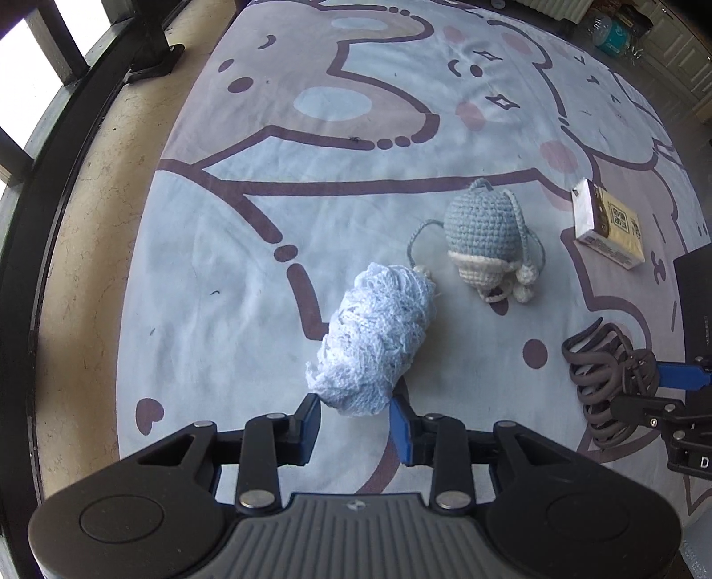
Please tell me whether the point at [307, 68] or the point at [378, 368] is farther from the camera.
point at [307, 68]

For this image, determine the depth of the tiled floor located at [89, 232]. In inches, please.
10.0

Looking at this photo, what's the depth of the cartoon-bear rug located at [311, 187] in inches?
8.5

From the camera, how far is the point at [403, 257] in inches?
8.2

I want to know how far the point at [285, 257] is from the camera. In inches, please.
8.1

